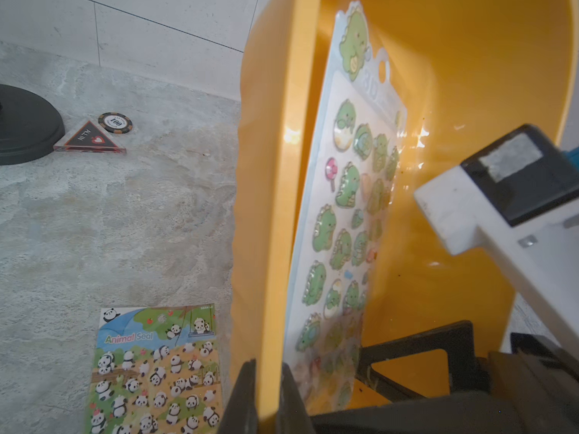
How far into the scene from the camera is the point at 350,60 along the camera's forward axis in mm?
120

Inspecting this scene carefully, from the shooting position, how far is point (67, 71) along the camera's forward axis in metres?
0.345

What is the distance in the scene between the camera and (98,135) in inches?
11.71

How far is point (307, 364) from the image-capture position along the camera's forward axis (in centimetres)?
14.0

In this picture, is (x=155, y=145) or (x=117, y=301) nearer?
(x=117, y=301)

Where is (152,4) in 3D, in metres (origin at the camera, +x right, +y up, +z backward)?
(-0.216, 0.312, -0.397)

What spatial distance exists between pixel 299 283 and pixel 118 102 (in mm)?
377

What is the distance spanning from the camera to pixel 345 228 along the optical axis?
0.144m

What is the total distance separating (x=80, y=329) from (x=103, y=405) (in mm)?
55

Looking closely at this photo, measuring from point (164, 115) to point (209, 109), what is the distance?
0.078 m

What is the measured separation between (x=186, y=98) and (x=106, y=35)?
0.149m

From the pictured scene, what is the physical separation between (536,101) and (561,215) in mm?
95

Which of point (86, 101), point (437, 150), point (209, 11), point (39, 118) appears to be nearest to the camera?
point (437, 150)

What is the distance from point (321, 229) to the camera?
131mm

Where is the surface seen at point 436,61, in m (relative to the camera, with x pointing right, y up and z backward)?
(0.096, 0.096, -0.181)

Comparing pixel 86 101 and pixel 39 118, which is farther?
pixel 86 101

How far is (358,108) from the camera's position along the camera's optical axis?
132 mm

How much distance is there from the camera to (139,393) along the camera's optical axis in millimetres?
176

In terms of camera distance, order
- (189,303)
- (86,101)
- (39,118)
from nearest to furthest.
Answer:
(189,303) → (39,118) → (86,101)

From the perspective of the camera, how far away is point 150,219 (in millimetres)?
263

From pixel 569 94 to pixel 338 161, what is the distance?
13.1 centimetres

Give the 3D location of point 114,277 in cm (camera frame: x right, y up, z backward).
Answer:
(-15.4, -5.0, -21.5)
